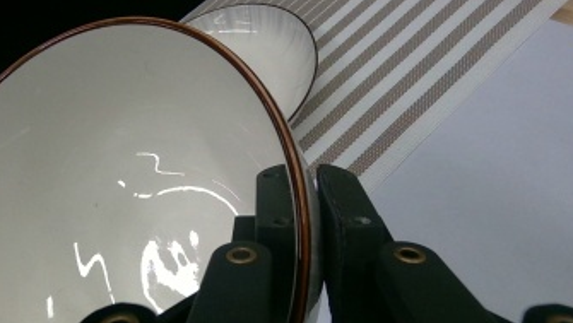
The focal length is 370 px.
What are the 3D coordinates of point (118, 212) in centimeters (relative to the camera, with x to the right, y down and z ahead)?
(-8.2, 2.5, 17.7)

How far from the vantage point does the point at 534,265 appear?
20.1 centimetres

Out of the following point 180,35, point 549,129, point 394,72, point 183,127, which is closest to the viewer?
point 180,35

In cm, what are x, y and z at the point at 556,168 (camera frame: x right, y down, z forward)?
(16.0, 0.4, 22.5)

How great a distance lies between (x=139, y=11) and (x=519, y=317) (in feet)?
1.453

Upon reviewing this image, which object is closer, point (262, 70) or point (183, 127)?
point (183, 127)

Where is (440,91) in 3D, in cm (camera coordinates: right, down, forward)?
(11.1, -5.1, 27.5)

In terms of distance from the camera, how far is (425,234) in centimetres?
22.5

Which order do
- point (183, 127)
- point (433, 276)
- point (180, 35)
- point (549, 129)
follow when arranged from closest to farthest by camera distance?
point (433, 276) → point (180, 35) → point (183, 127) → point (549, 129)

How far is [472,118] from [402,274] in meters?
0.224

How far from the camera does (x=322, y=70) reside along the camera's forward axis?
31.8cm

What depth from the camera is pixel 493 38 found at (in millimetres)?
287

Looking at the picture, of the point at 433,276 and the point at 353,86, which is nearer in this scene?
the point at 433,276

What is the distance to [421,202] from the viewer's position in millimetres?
236

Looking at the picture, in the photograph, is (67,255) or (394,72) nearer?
(67,255)

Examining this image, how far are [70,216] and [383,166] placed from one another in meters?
0.190

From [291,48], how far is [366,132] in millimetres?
104

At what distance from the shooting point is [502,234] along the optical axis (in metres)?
0.213

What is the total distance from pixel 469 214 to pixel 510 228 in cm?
2.2

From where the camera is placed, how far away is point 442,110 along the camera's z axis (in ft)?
0.874

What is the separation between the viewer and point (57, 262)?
0.171 metres

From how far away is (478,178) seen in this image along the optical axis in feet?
0.768
